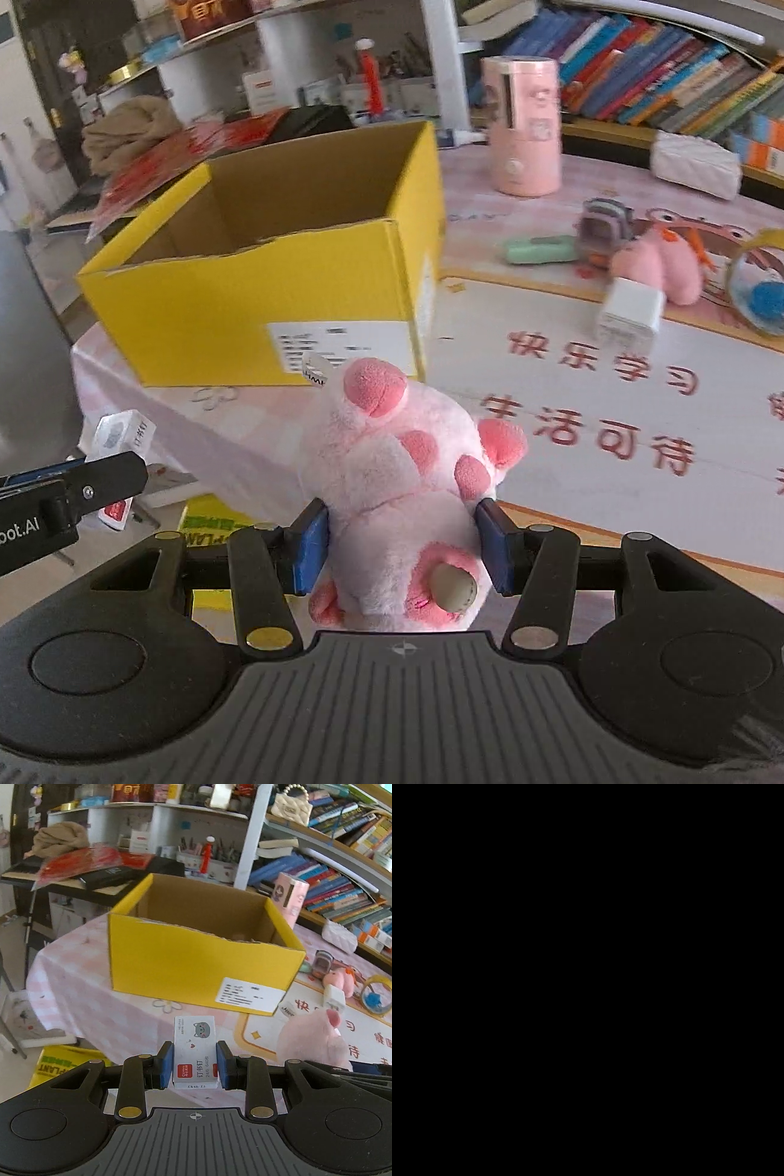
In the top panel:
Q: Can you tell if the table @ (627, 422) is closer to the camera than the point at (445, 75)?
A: yes
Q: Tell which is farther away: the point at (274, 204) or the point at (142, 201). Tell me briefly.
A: Farther: the point at (142, 201)
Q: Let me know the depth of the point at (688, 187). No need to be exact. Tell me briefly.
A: 46 cm from the camera.
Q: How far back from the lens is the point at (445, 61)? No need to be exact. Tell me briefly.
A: I'd estimate 55 cm.
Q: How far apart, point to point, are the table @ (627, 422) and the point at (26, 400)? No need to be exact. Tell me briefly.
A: 131 cm
